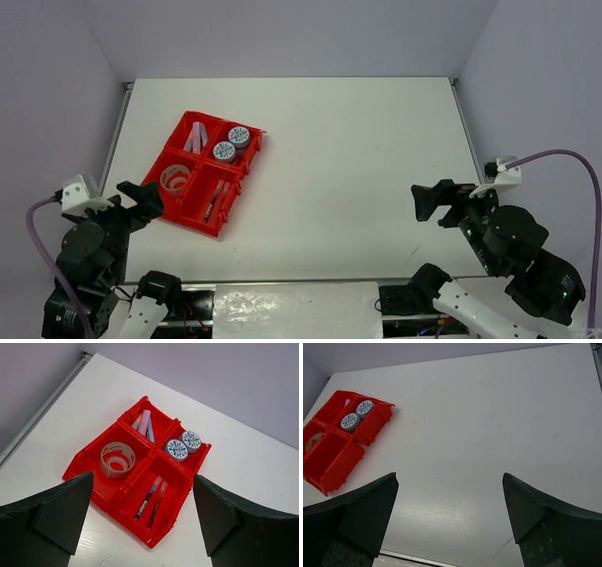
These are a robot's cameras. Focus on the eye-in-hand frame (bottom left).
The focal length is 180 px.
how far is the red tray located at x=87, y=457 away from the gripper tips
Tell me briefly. It's 28 cm.
